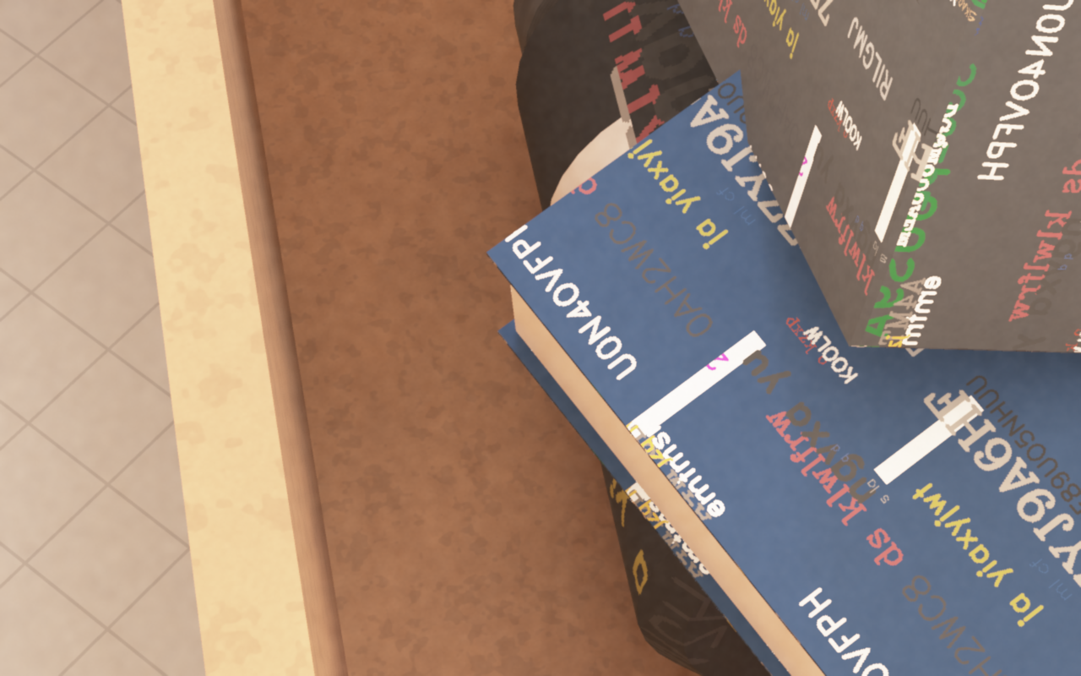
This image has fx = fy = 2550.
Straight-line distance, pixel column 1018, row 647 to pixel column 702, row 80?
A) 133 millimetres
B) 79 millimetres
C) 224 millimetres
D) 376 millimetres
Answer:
A
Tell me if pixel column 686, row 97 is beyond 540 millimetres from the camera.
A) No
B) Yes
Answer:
A
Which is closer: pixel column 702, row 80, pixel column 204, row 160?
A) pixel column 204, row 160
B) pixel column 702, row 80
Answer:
A
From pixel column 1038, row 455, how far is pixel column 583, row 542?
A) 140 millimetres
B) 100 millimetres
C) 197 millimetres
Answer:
A
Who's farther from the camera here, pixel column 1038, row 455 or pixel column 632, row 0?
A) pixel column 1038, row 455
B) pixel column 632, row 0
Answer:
B
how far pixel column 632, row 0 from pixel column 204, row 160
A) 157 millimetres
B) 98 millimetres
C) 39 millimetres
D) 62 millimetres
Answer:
A
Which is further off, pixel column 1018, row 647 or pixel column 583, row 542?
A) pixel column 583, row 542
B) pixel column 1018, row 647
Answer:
A
